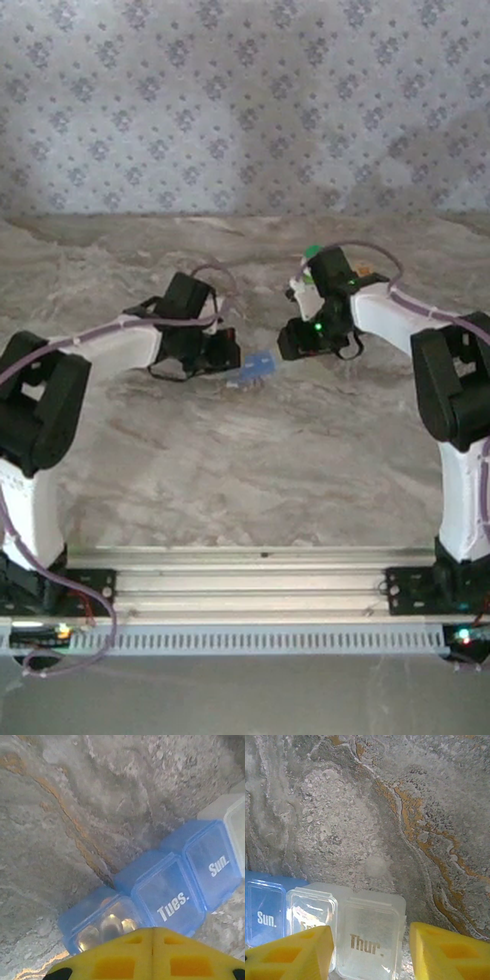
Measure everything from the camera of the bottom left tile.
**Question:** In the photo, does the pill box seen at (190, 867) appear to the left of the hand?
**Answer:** nope

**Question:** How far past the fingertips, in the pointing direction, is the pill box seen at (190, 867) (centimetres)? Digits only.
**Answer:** 3.0

